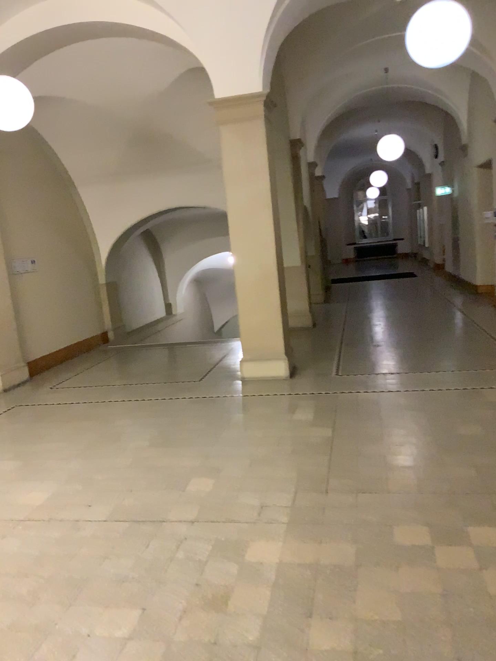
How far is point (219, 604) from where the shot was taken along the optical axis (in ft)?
8.53

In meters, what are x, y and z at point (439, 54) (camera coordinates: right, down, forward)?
(1.52, -2.13, 4.32)

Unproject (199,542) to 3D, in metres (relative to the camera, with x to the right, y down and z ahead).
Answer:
(-0.27, 1.26, 3.14)

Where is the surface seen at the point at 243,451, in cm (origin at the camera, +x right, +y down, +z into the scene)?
(-3, 104, 442)

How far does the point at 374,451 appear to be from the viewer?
163 inches

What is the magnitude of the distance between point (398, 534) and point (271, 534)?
707mm

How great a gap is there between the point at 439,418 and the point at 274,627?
2.79m

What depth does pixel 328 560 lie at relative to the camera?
9.36ft

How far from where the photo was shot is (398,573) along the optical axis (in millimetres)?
2693

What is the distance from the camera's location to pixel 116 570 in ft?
9.65

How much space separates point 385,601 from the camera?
2502 millimetres

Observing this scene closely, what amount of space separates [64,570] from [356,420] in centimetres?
271

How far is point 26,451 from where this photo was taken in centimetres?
486

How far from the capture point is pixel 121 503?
370 centimetres

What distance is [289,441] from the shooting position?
453cm

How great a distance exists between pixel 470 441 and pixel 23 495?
3.36 m
